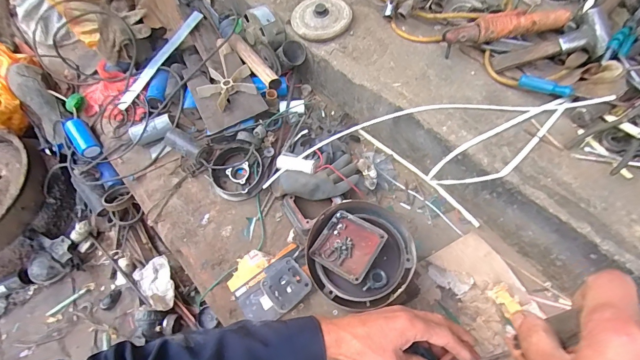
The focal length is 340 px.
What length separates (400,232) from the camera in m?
0.64

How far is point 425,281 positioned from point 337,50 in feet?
1.79

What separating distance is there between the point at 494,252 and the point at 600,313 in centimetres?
50.5

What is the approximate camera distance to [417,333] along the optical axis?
14.38 inches

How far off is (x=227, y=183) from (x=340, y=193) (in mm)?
282

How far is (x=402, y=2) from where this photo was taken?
0.76m

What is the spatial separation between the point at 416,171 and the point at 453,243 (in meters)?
0.18

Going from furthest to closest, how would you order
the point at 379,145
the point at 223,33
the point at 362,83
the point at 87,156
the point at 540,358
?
the point at 223,33, the point at 87,156, the point at 379,145, the point at 362,83, the point at 540,358

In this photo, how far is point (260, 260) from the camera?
70.4 cm

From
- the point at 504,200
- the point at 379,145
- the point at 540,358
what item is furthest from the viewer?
the point at 379,145

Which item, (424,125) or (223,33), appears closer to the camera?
(424,125)

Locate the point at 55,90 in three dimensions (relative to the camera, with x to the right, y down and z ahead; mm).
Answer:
(-797, -270, 1011)

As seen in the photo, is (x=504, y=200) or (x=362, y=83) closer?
(x=504, y=200)

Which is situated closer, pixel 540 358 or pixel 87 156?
pixel 540 358

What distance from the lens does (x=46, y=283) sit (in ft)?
2.90

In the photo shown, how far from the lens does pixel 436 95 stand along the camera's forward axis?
677 millimetres

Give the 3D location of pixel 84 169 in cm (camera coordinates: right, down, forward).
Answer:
(-64.8, -2.9, 92.5)

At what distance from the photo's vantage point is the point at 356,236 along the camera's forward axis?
641 millimetres

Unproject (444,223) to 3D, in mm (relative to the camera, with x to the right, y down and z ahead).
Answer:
(268, 93, 721)

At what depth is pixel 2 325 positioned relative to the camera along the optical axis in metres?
0.85

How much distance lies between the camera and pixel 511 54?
0.67 meters

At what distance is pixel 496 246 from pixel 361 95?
43.4 centimetres

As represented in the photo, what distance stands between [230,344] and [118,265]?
0.69 m
